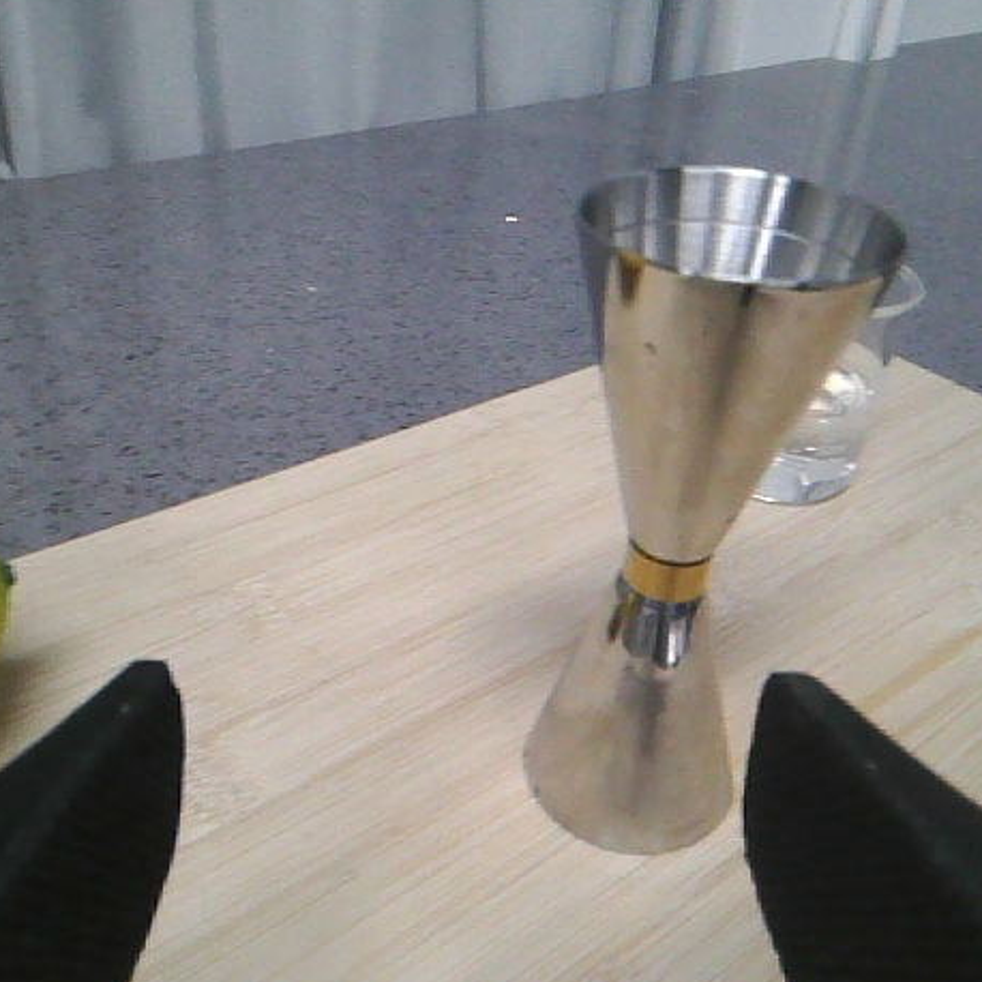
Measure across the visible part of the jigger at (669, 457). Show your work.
Actual span ~ 12.3 cm
Edge pixels: (555, 820), (760, 170)
Span in the image = sqrt((760 - 555)**2 + (820 - 170)**2) = 682 px
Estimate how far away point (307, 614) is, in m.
0.245
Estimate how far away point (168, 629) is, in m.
0.238
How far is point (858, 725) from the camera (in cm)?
10.1
